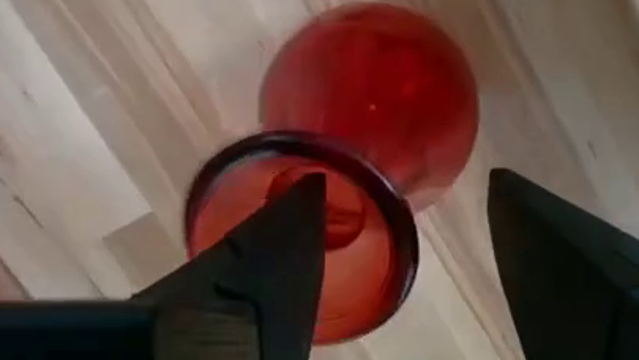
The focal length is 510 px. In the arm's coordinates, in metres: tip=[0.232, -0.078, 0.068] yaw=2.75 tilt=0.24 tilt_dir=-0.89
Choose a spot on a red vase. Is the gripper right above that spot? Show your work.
Red vase: pixel (369, 106)
Going straight down, the gripper lands at: (409, 192)
Offset right in the picture ≈ -0.013 m
Offset up in the picture ≈ 0.013 m
Picture right, in the arm's axes = (cos(yaw), sin(yaw)) = (cos(2.75), sin(2.75)) = (-0.924, 0.382)
Picture up, in the arm's axes = (-sin(yaw), cos(yaw)) = (-0.382, -0.924)
Move = offset right × picture right + offset up × picture up = -0.013 × (-0.924, 0.382) + 0.013 × (-0.382, -0.924) = (0.007, -0.017) m
New position = tip + move = (0.232, -0.078) + (0.007, -0.017) = (0.239, -0.095) m
Length of the move = √(0.007² + (-0.017)²) = 0.018 m
Lined up (within 0.02 m)? 0.018 < 0.02, so yes
